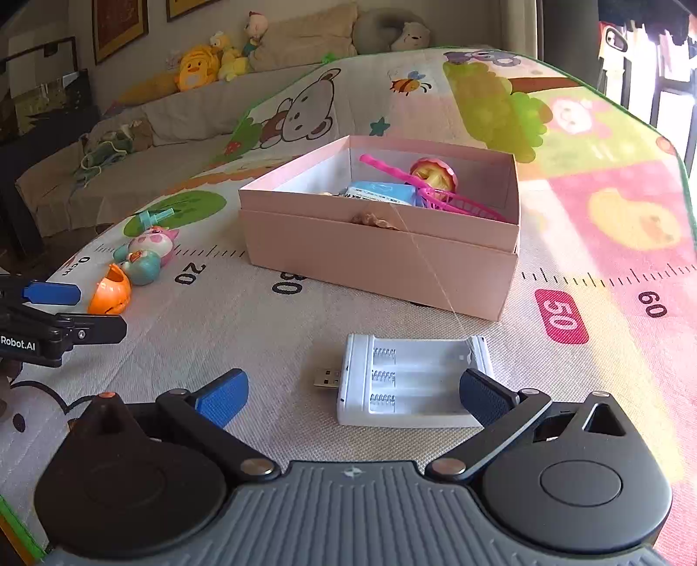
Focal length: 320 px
- I'd like to know the distance between point (279,402) and point (141,290). Report lengths in centimetres. A rough figure will do.
- Around 19 centimetres.
- Please estimate how far point (458,188) lies from point (492,427). Report lengths in centimetres. A rough figure will do.
- Around 31 centimetres.
- How far away does point (492,427) sit from the point where this was shot in centimetres? A rough figure will do.
- Around 7 centimetres.
- camera to point (458,188) distance pls
Report lengths in centimetres. A rough figure will do.
- Around 33 centimetres.
